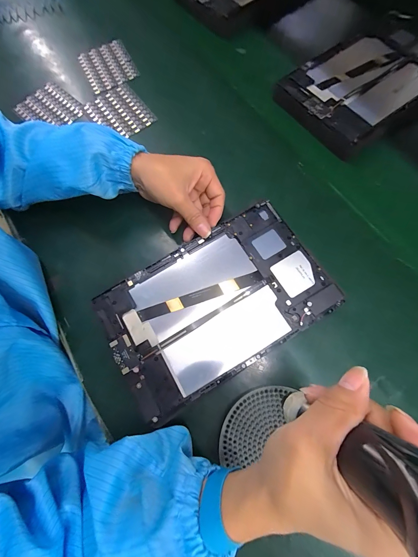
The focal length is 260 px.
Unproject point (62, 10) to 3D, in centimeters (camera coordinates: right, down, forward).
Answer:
(-28.0, -51.4, 49.8)

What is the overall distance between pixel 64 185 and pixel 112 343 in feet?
0.598

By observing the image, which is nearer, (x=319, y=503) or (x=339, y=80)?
(x=319, y=503)

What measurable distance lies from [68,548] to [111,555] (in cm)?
4.8

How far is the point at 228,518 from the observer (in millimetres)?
172

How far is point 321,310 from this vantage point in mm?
273

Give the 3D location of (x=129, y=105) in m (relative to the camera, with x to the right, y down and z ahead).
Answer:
(-0.123, -0.268, 0.403)

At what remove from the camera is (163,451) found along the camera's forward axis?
24.7 centimetres

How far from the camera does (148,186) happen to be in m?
0.285

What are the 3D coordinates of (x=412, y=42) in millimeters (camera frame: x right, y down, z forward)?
(297, -344, 379)

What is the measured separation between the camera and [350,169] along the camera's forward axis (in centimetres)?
35.4

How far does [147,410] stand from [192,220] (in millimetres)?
205

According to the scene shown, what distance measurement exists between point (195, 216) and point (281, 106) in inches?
9.33

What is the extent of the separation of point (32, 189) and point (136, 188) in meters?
0.124

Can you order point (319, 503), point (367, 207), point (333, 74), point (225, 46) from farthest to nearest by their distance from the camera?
point (225, 46) → point (333, 74) → point (367, 207) → point (319, 503)

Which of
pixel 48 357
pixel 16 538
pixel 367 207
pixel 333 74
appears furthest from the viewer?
pixel 333 74

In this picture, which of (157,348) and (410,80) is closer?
(157,348)

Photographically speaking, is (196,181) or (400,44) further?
(400,44)

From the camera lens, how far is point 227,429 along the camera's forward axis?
26.6 cm

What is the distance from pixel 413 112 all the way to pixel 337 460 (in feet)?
1.505

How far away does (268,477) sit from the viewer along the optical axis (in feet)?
0.518

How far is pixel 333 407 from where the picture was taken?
14.6 centimetres

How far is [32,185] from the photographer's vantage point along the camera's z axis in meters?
0.308
